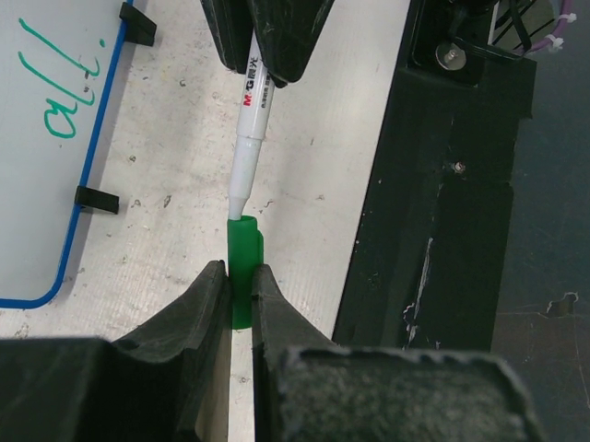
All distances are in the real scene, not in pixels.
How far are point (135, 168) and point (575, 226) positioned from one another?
394 mm

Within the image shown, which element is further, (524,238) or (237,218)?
(524,238)

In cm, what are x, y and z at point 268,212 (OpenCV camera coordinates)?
(-2.2, -0.7, 32.8)

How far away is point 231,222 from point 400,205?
243mm

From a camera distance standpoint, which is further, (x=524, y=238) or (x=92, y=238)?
(x=524, y=238)

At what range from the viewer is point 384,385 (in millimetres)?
33

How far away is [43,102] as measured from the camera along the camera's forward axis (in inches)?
9.65

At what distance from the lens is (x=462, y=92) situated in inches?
15.28

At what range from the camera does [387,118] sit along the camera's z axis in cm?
36.8

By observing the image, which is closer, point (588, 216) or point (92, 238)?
point (92, 238)

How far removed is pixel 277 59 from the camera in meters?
0.12

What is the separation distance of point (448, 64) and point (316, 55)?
12.5cm

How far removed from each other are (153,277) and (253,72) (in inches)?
8.54

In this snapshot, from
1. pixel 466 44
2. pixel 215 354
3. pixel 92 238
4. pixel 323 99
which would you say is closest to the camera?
pixel 215 354

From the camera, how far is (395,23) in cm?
39.1

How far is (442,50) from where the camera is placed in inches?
15.26

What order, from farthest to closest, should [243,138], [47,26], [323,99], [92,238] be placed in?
[323,99]
[92,238]
[47,26]
[243,138]

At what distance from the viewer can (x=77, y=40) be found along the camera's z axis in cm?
26.6

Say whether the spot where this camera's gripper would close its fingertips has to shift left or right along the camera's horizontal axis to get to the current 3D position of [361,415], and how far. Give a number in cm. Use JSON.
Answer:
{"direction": "right", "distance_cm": 2.5}

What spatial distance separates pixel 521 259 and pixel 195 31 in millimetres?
349

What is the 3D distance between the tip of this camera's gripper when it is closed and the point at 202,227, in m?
0.17

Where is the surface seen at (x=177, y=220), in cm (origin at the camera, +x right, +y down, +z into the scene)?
(-9.4, 0.0, 31.0)

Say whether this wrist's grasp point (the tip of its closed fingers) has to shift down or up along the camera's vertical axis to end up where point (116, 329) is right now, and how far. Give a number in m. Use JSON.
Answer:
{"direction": "down", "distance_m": 0.062}

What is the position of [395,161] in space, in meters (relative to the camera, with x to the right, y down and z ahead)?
(0.086, -0.052, 0.361)

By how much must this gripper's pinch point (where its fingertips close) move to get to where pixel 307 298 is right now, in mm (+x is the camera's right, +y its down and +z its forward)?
(29, 44, 174)

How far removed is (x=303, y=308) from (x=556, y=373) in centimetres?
22.6

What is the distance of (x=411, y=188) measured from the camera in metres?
0.36
